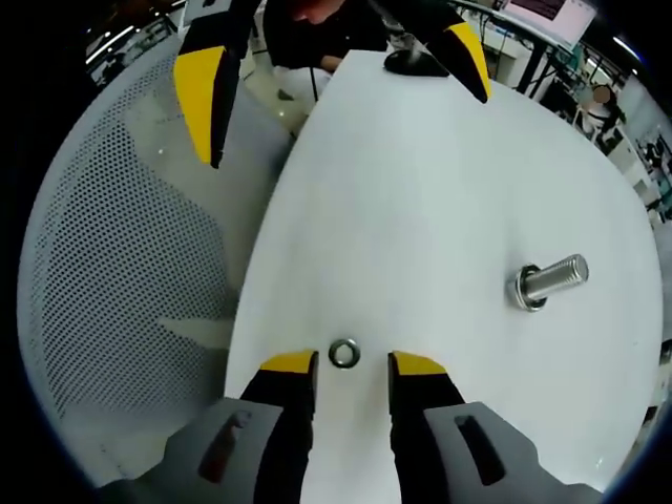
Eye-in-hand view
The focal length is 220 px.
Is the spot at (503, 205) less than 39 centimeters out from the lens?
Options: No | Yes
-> Yes
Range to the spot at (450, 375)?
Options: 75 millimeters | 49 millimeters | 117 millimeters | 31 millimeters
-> 117 millimeters
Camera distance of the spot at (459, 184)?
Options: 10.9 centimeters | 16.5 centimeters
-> 16.5 centimeters
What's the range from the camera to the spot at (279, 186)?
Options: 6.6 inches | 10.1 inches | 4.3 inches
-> 6.6 inches
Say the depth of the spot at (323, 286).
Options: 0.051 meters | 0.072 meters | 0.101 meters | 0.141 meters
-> 0.141 meters
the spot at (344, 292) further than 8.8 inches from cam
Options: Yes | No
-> No
